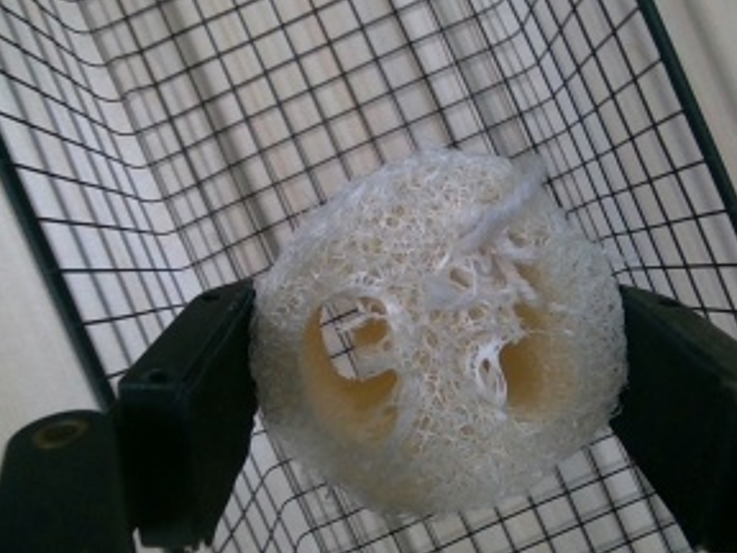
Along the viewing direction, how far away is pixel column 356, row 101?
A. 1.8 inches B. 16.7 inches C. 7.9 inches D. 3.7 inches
C.
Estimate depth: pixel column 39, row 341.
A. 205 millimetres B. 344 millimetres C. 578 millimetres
A.
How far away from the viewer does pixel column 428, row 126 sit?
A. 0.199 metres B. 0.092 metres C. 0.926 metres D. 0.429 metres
A.
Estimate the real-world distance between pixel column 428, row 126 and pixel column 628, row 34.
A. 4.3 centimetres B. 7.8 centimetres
B.
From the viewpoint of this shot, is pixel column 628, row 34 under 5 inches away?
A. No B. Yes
A.
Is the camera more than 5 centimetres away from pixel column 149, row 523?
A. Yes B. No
A.
